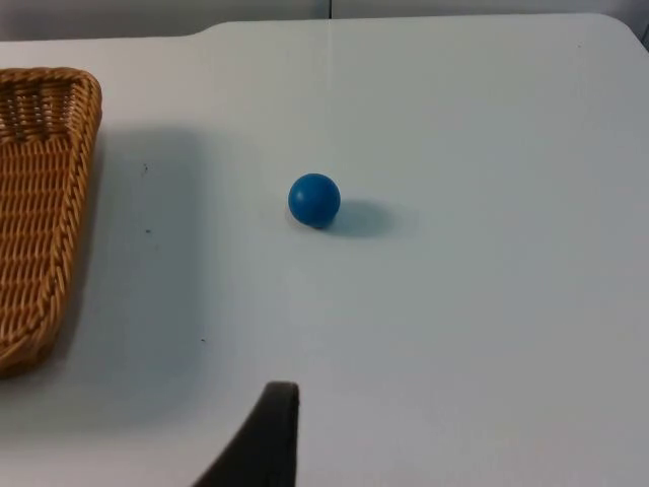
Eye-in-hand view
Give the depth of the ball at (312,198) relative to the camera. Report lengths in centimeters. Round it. Roughly 47 centimeters from the viewpoint.
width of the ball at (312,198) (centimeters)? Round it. Probably around 4 centimeters.
